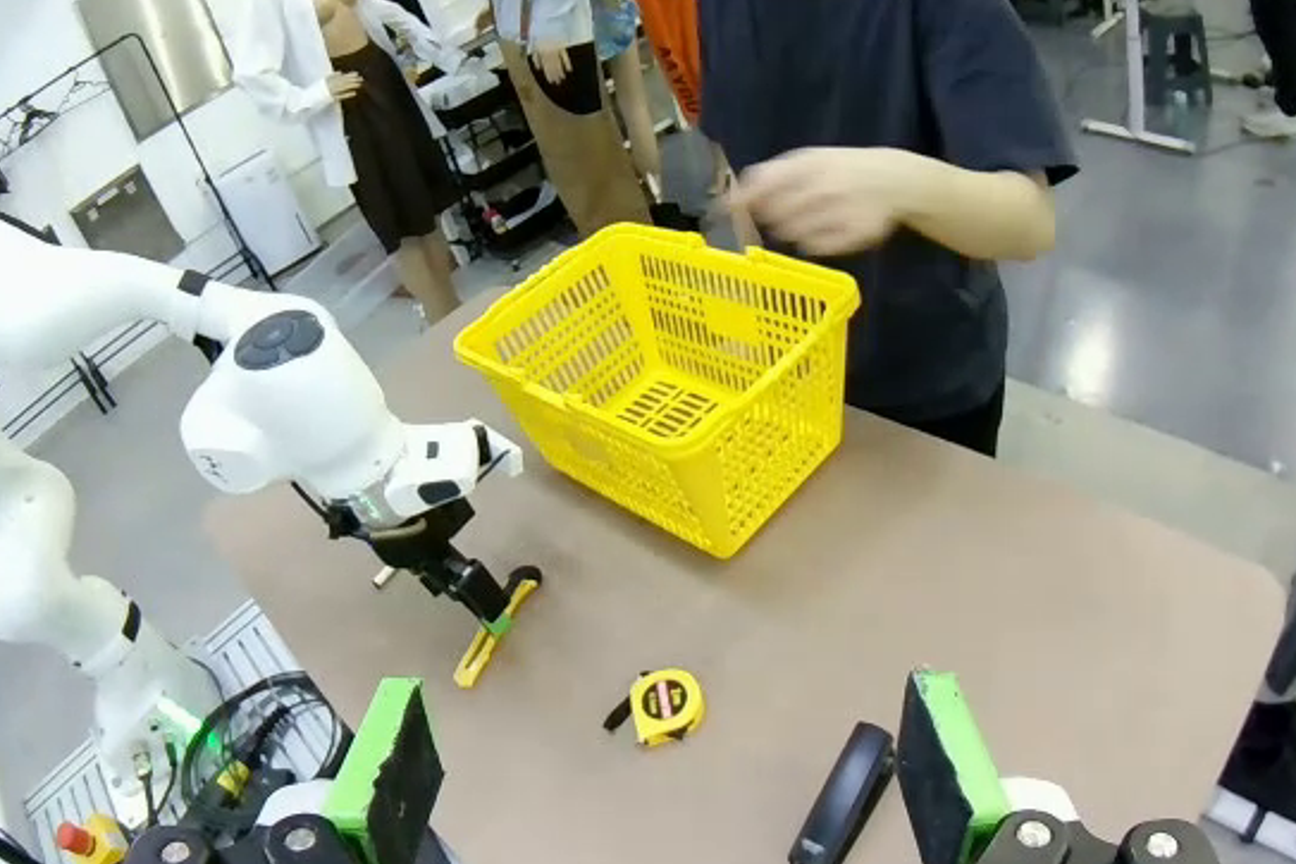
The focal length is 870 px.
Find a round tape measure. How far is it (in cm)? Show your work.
Position in the image: (659, 707)
Edges: (637, 731), (692, 676)
Span in pixels = sqrt((692 - 637)^2 + (731 - 676)^2) = 78 px
True span: about 6.5 cm
Distance from the camera = focal length * true span / span in pixels = 870 * 6.5 / 78 = 72.5 cm
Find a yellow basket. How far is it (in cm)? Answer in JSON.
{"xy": [714, 511], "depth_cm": 74.1}
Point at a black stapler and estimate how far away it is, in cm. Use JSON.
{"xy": [843, 798], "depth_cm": 55.2}
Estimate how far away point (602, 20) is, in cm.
237.4
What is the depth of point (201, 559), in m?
2.530
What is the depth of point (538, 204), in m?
3.514
